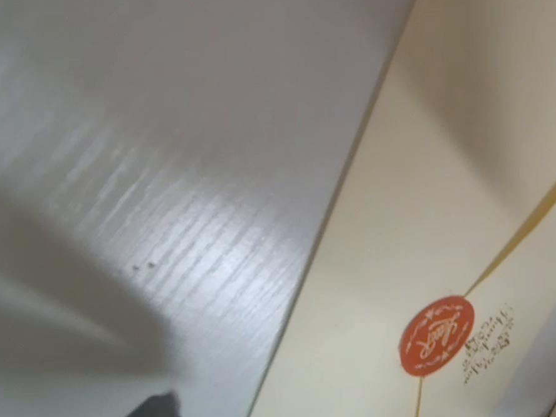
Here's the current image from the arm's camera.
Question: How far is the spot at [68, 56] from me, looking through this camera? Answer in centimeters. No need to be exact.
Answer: 8

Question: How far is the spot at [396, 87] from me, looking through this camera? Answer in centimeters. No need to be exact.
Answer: 10

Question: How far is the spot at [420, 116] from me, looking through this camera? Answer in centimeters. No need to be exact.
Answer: 10

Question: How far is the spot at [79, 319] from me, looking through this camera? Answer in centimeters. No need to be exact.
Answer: 11

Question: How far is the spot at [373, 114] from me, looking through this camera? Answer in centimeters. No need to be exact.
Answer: 10

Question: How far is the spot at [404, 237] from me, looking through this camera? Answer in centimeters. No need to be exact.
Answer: 12

